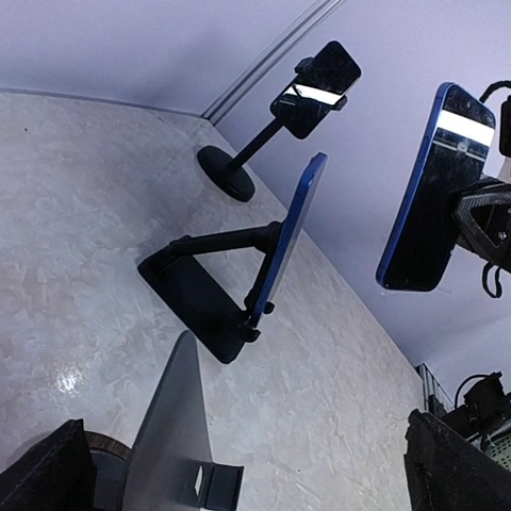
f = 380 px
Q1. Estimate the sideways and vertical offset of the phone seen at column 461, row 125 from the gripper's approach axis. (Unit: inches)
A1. Shift 5.7in right and 2.9in up.

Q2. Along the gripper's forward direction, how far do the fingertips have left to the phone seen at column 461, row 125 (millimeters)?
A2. I'd say 166mm.

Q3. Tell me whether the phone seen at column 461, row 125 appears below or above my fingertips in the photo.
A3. In the photo, the phone seen at column 461, row 125 is above the fingertips.

